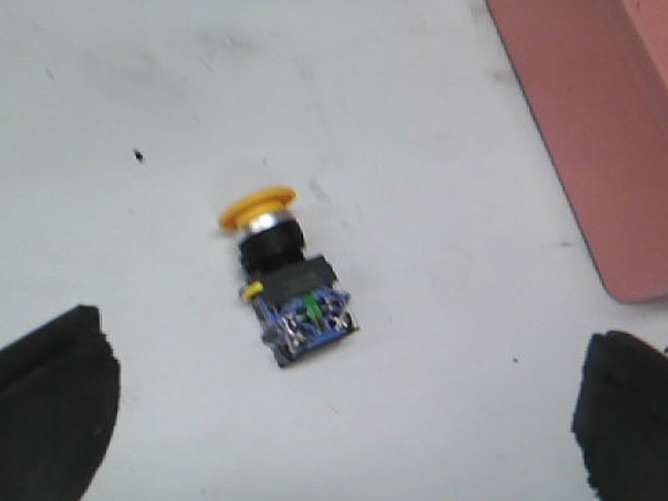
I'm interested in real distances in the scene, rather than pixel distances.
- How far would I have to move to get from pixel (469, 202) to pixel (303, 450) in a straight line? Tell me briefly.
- From pixel (469, 202) to pixel (303, 450) it is 160 mm.
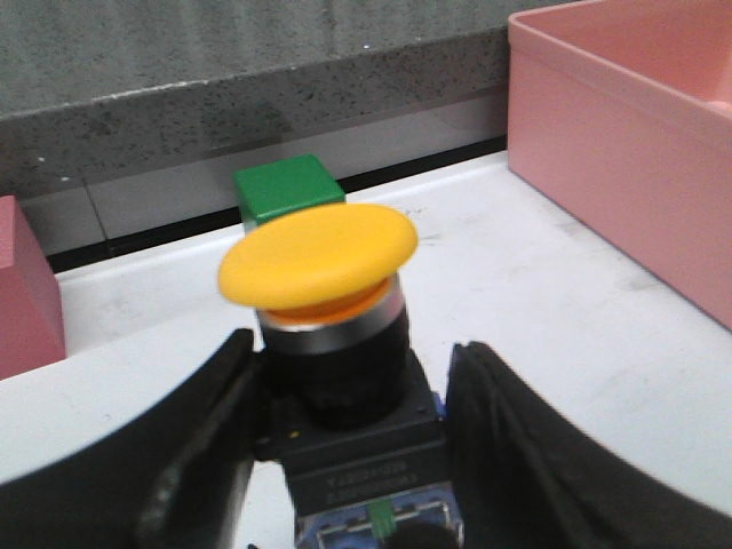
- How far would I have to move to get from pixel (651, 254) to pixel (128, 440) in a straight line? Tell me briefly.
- From pixel (651, 254) to pixel (128, 440) it is 285 mm.
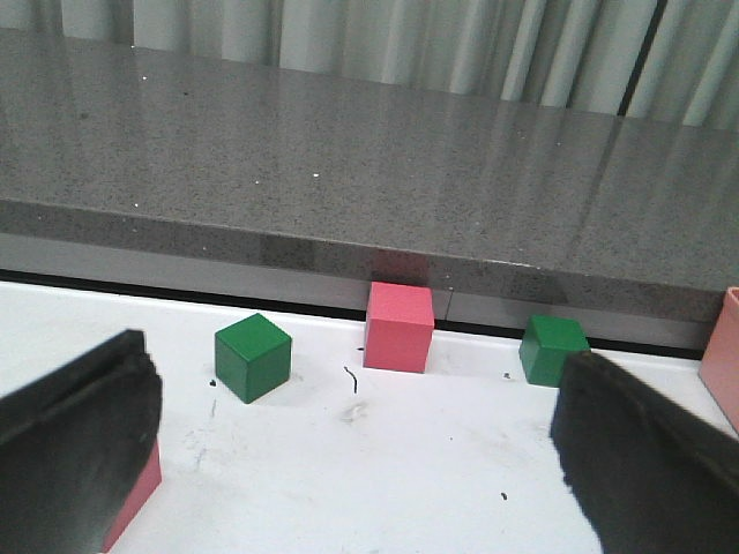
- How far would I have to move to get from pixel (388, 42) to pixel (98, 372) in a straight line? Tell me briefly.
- From pixel (388, 42) to pixel (98, 372) it is 1063 mm.
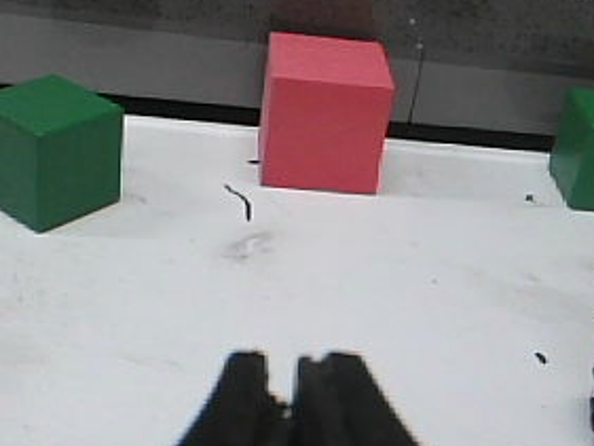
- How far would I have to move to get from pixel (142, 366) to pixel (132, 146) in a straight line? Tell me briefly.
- From pixel (142, 366) to pixel (132, 146) it is 177 mm.
